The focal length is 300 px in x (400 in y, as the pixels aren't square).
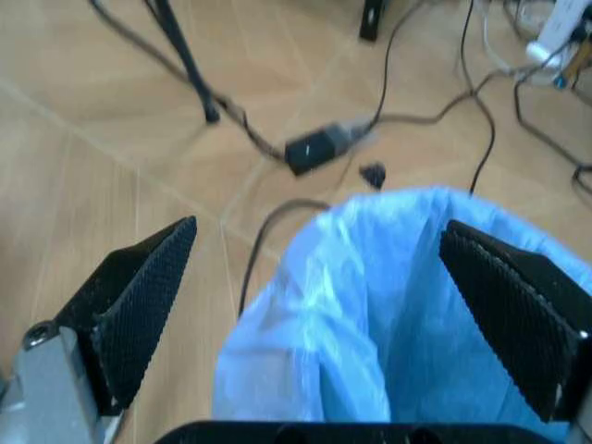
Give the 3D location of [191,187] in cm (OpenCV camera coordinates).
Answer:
(-19.9, -5.3, 57.2)

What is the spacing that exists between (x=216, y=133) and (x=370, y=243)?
1.623 feet

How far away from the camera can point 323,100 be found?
73.5cm

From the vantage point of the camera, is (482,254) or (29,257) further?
(29,257)

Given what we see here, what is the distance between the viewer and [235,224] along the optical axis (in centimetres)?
53.2

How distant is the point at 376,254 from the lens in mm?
255

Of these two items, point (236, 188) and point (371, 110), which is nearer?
point (236, 188)

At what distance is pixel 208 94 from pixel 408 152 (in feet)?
1.44

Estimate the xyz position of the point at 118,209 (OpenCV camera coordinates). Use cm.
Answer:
(-31.7, -2.0, 53.6)

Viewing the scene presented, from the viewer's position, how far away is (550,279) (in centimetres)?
8.5

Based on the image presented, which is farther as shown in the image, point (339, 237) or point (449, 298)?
point (449, 298)

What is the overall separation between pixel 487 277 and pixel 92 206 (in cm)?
61.5

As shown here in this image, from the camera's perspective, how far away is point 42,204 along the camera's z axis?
1.742ft

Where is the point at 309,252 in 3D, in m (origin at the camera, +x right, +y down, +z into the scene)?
(0.010, 0.015, 0.206)

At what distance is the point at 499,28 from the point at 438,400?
1.09 meters

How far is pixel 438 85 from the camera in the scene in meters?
0.80

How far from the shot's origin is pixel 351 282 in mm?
216

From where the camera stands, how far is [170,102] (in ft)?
2.31

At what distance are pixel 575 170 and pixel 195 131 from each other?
0.83m

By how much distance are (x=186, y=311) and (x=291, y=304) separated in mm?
307

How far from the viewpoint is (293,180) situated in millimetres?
592

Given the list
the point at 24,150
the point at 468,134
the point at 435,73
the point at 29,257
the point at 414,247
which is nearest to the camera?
the point at 414,247

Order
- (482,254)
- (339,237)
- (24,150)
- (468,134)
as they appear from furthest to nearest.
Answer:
1. (468,134)
2. (24,150)
3. (339,237)
4. (482,254)
